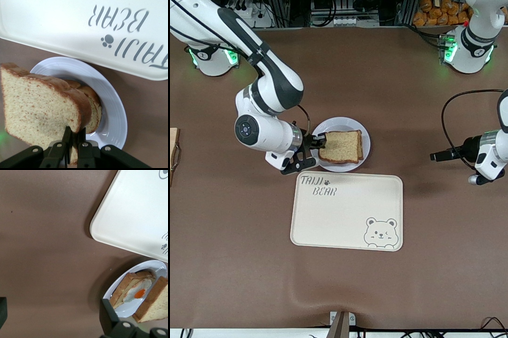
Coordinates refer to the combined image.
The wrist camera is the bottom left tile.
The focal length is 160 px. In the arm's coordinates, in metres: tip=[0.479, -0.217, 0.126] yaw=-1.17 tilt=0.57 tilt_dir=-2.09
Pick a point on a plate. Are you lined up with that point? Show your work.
Plate: pixel (153, 268)
Where the gripper would land: (28, 247)
Gap right in the picture ≈ 0.306 m
Gap up in the picture ≈ -0.121 m
Picture right, in the arm's axes = (cos(yaw), sin(yaw)) = (cos(-1.17), sin(-1.17)) = (0.390, -0.921)
Picture up, in the arm's axes = (-sin(yaw), cos(yaw)) = (0.921, 0.390)
Move = gap right × picture right + gap up × picture up = 0.306 × (0.390, -0.921) + (-0.121) × (0.921, 0.390) = (0.008, -0.329) m
New position = tip + move = (0.479, -0.217) + (0.008, -0.329) = (0.487, -0.546) m
Length of the move = √(0.008² + (-0.329)²) = 0.329 m
Lined up (within 0.02 m)? 0.329 ≥ 0.02, so no
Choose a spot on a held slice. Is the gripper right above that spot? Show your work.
Held slice: pixel (162, 300)
Where the gripper would land: (28, 247)
Gap right in the picture ≈ 0.269 m
Gap up in the picture ≈ -0.155 m
Picture right, in the arm's axes = (cos(yaw), sin(yaw)) = (cos(-1.17), sin(-1.17)) = (0.390, -0.921)
Picture up, in the arm's axes = (-sin(yaw), cos(yaw)) = (0.921, 0.390)
Move = gap right × picture right + gap up × picture up = 0.269 × (0.390, -0.921) + (-0.155) × (0.921, 0.390) = (-0.038, -0.308) m
New position = tip + move = (0.479, -0.217) + (-0.038, -0.308) = (0.441, -0.525) m
Length of the move = √((-0.038)² + (-0.308)²) = 0.310 m
Lined up (within 0.02 m)? 0.310 ≥ 0.02, so no
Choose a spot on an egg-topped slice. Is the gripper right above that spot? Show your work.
Egg-topped slice: pixel (137, 292)
Where the gripper would land: (28, 247)
Gap right in the picture ≈ 0.246 m
Gap up in the picture ≈ -0.166 m
Picture right, in the arm's axes = (cos(yaw), sin(yaw)) = (cos(-1.17), sin(-1.17)) = (0.390, -0.921)
Picture up, in the arm's axes = (-sin(yaw), cos(yaw)) = (0.921, 0.390)
Move = gap right × picture right + gap up × picture up = 0.246 × (0.390, -0.921) + (-0.166) × (0.921, 0.390) = (-0.057, -0.291) m
New position = tip + move = (0.479, -0.217) + (-0.057, -0.291) = (0.422, -0.508) m
Length of the move = √((-0.057)² + (-0.291)²) = 0.297 m
Lined up (within 0.02 m)? 0.297 ≥ 0.02, so no
